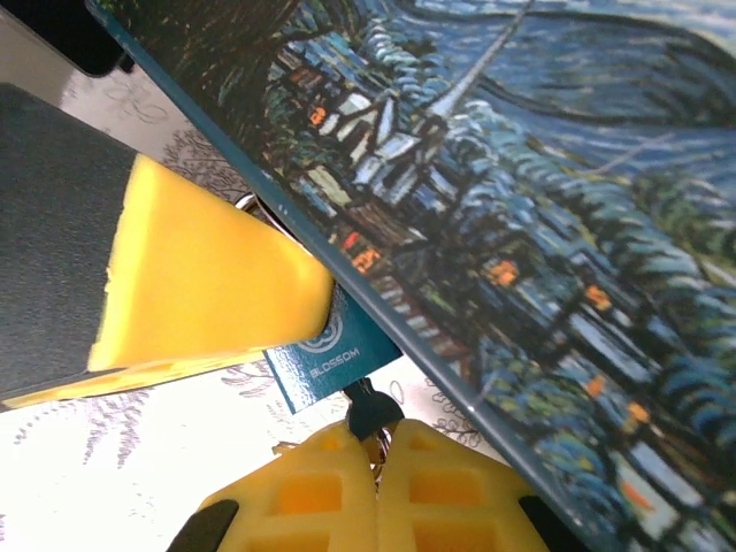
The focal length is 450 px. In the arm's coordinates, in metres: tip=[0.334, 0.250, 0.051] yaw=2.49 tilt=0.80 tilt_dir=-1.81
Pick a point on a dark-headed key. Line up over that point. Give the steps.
Dark-headed key: at (374, 408)
Where the gripper would land: (425, 435)
Offset right in the image: about 0.001 m
Offset up in the image: about 0.007 m
Image right, in the arm's axes = (cos(yaw), sin(yaw)) = (cos(2.49), sin(2.49)) = (-0.795, 0.606)
Image up, in the arm's axes = (-sin(yaw), cos(yaw)) = (-0.606, -0.795)
Move = offset right * image right + offset up * image up = 0.001 * (-0.795, 0.606) + 0.007 * (-0.606, -0.795) = (-0.005, -0.005) m
Target = tip + move = (0.334, 0.250) + (-0.005, -0.005) = (0.329, 0.245) m
Distance to move = sqrt((-0.005)^2 + (-0.005)^2) = 0.007 m
Lined up to begin with (within 0.02 m)? 0.007 < 0.02, so yes
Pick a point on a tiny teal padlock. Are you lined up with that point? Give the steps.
Tiny teal padlock: at (326, 359)
Where the gripper would land: (425, 435)
Offset right in the image: about -0.004 m
Offset up in the image: about 0.017 m
Image right, in the arm's axes = (cos(yaw), sin(yaw)) = (cos(2.49), sin(2.49)) = (-0.795, 0.606)
Image up, in the arm's axes = (-sin(yaw), cos(yaw)) = (-0.606, -0.795)
Move = offset right * image right + offset up * image up = -0.004 * (-0.795, 0.606) + 0.017 * (-0.606, -0.795) = (-0.007, -0.016) m
Target = tip + move = (0.334, 0.250) + (-0.007, -0.016) = (0.327, 0.234) m
Distance to move = sqrt((-0.007)^2 + (-0.016)^2) = 0.017 m
Lined up (within 0.02 m)? 0.017 < 0.02, so yes
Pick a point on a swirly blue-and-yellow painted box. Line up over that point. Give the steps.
Swirly blue-and-yellow painted box: at (542, 219)
Where the gripper would land: (425, 435)
Offset right in the image: about 0.038 m
Offset up in the image: about 0.028 m
Image right, in the arm's axes = (cos(yaw), sin(yaw)) = (cos(2.49), sin(2.49)) = (-0.795, 0.606)
Image up, in the arm's axes = (-sin(yaw), cos(yaw)) = (-0.606, -0.795)
Move = offset right * image right + offset up * image up = 0.038 * (-0.795, 0.606) + 0.028 * (-0.606, -0.795) = (-0.047, 0.001) m
Target = tip + move = (0.334, 0.250) + (-0.047, 0.001) = (0.287, 0.251) m
Distance to move = sqrt((-0.047)^2 + 0.001^2) = 0.047 m
Lined up to begin with (within 0.02 m)? 0.047 >= 0.02, so no
